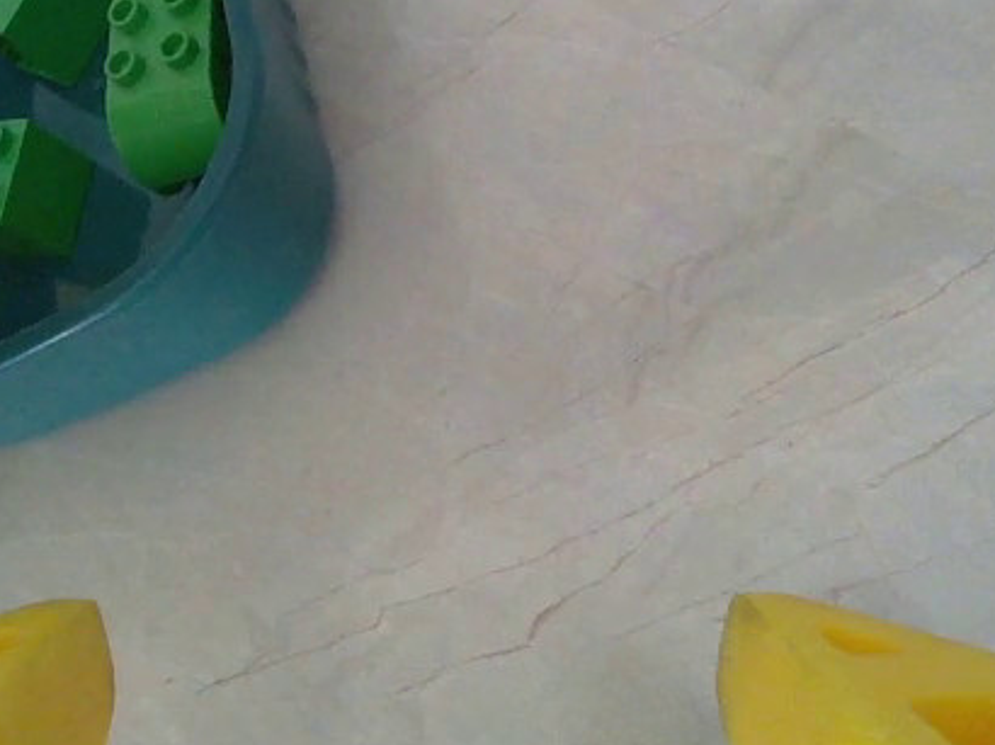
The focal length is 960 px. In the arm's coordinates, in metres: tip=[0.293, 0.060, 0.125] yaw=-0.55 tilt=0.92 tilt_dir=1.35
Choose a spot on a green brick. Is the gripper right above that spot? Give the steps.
Green brick: at (23, 197)
Going straight down, the gripper lands at: (630, 663)
Offset right in the image ~ -0.151 m
Offset up in the image ~ 0.122 m
Image right, in the arm's axes = (cos(yaw), sin(yaw)) = (cos(-0.55), sin(-0.55)) = (0.853, -0.523)
Image up, in the arm's axes = (-sin(yaw), cos(yaw)) = (0.523, 0.853)
Move = offset right * image right + offset up * image up = -0.151 * (0.853, -0.523) + 0.122 * (0.523, 0.853) = (-0.065, 0.183) m
Target = tip + move = (0.293, 0.060) + (-0.065, 0.183) = (0.228, 0.243) m
Length of the move = sqrt((-0.065)**2 + 0.183**2) = 0.194 m
Lined up (within 0.02 m)? 0.194 >= 0.02, so no
